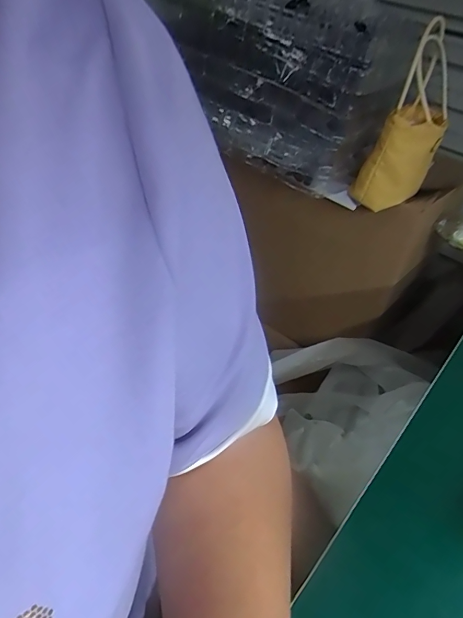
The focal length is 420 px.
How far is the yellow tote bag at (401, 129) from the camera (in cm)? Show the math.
Edges: (445, 21), (359, 204)
Real size ≈ 31.7 cm
Size in the image = √((445 − 359)² + (204 − 21)²) = 202 px
Distance = focal length × real size ÷ size in the image = 420 × 31.7 ÷ 202 = 65.9 cm
